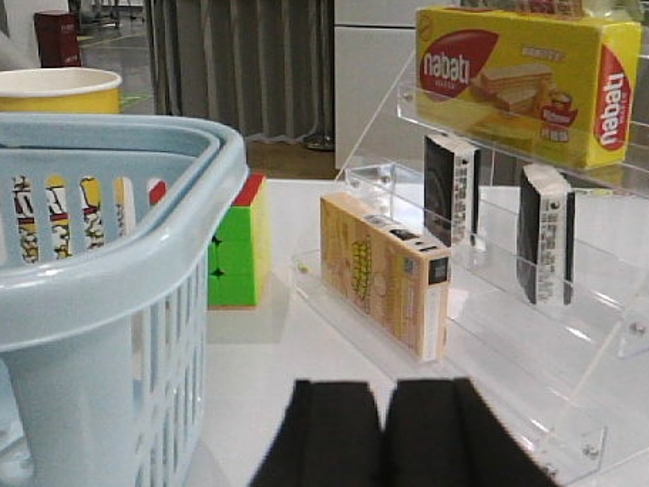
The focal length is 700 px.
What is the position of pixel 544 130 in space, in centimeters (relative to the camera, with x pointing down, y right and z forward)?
(-7.7, 15.0, 47.1)

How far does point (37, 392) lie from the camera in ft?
0.755

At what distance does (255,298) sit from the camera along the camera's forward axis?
59.2cm

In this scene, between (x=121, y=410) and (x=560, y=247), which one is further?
(x=560, y=247)

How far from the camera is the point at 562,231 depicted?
1.346ft

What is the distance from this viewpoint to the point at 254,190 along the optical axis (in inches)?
23.54

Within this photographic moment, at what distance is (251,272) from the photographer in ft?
1.906

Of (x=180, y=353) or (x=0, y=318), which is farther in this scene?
(x=180, y=353)

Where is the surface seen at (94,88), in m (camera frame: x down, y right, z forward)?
(-0.119, -0.177, 0.558)

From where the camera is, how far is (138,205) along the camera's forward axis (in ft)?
1.354

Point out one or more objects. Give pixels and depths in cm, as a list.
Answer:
- yellow Nabati box [531, 80]: 47.0 cm
- pale yellow box [382, 275]: 52.5 cm
- colour cube [235, 245]: 57.1 cm

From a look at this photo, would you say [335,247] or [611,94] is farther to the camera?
[335,247]

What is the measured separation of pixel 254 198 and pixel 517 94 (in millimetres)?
226

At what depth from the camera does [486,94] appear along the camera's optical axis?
515mm

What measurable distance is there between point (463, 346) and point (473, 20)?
24.3cm

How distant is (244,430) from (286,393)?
47 millimetres

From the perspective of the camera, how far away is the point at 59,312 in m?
0.208

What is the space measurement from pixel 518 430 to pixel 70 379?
295mm
